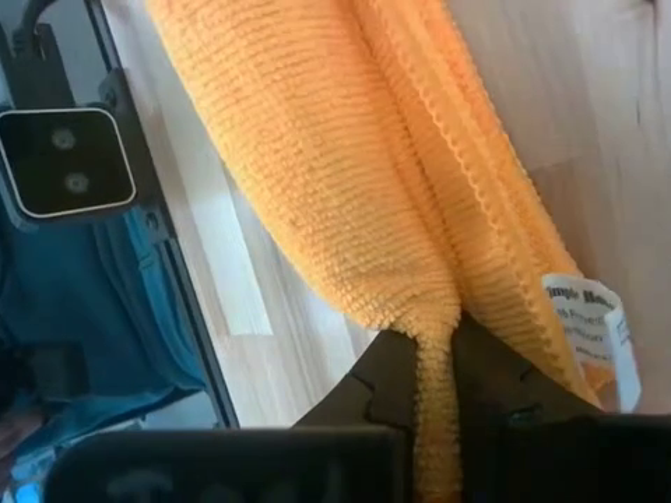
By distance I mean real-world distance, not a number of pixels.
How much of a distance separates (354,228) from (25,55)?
0.186 metres

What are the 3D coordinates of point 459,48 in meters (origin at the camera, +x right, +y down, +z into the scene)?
(0.026, -0.042, 0.091)

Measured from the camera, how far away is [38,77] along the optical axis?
0.656 ft

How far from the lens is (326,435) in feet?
0.116

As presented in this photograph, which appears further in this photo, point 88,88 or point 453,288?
point 88,88

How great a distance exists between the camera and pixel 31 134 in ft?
0.613

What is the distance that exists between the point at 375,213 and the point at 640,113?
0.050 metres

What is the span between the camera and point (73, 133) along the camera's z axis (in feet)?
0.640

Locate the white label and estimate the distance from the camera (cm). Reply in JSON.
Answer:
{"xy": [596, 320], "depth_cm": 8.1}

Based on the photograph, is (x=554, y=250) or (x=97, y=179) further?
(x=97, y=179)

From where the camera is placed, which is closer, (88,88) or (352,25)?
(352,25)

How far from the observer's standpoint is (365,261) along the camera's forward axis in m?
0.094

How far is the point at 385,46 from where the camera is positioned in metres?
0.097

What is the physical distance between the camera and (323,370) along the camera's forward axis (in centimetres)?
15.6

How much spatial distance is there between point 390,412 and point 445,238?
4.5 cm

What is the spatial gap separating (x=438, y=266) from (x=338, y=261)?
21 millimetres

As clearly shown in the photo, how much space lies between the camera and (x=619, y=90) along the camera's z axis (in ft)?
0.234

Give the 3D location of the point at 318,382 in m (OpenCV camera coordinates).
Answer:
(-0.006, 0.046, 0.159)
